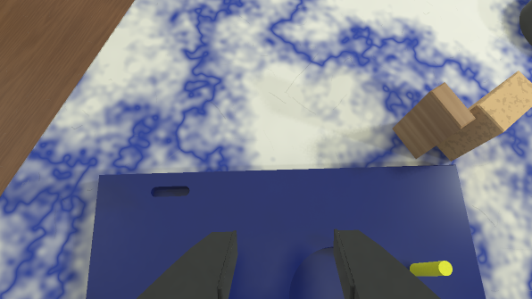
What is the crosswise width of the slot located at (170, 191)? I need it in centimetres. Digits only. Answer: 0.6
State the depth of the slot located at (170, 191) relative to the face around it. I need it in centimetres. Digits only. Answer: 0.7
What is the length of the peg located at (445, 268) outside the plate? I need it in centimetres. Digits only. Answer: 3.1
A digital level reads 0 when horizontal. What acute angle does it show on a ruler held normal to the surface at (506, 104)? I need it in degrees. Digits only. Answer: 90
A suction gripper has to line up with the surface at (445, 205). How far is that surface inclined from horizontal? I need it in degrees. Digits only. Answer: 0
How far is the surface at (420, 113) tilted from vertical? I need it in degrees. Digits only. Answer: 0
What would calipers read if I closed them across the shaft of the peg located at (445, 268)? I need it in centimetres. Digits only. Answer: 0.7
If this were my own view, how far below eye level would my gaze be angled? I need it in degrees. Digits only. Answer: 71
